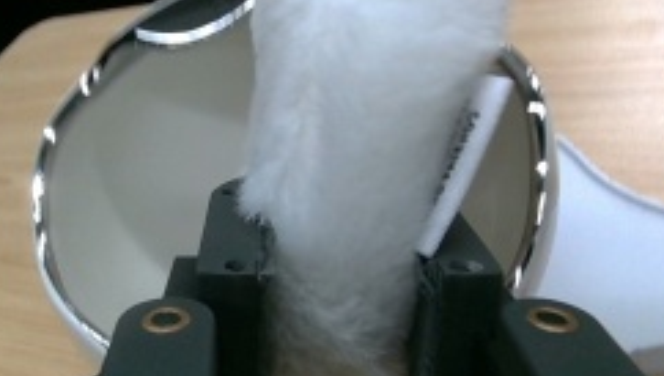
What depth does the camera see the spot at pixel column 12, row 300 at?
about 264 mm

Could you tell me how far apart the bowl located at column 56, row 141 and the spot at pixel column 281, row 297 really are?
about 96 mm

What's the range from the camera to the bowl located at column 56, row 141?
about 153 mm

